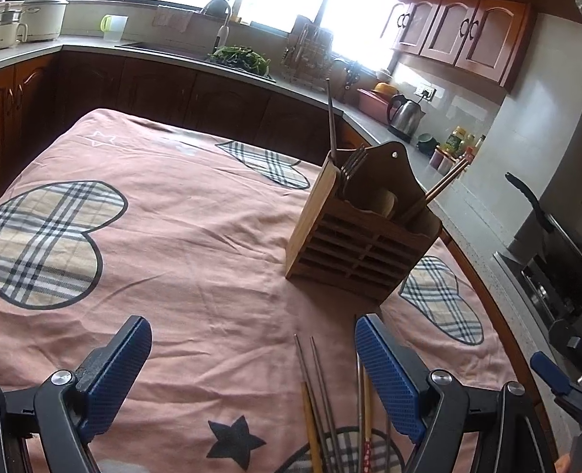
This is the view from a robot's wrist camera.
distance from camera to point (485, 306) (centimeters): 52.0
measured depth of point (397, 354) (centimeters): 8.8
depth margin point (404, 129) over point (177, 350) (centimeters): 124.4
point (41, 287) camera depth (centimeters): 18.7
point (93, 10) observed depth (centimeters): 112.7
